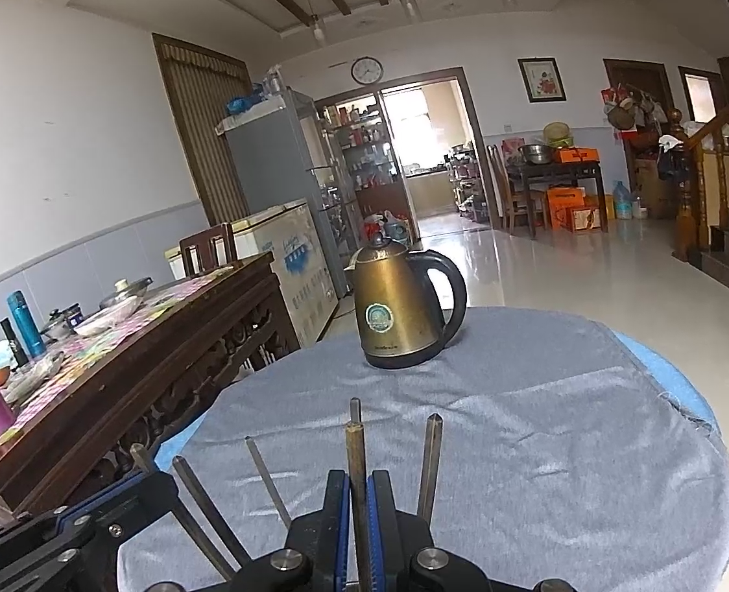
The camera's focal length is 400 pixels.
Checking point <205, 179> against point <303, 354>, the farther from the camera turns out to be point <205, 179>.
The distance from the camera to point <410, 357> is 0.69 meters.
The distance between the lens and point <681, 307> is 1.82 meters.
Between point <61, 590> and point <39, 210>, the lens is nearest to point <61, 590>.
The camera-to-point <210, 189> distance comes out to 2.76 meters.
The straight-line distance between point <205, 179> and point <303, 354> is 2.35 meters.
